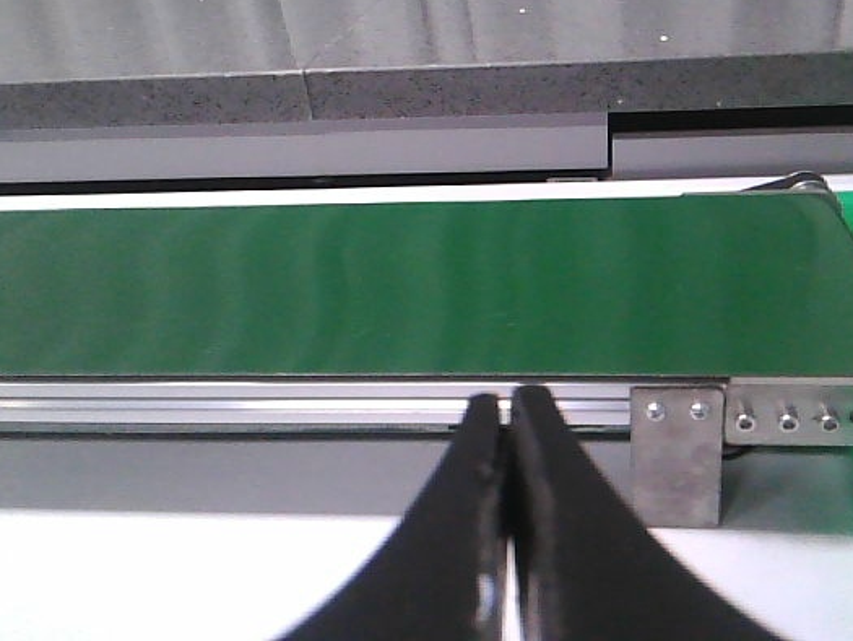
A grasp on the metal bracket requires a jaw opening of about 3.3 centimeters.
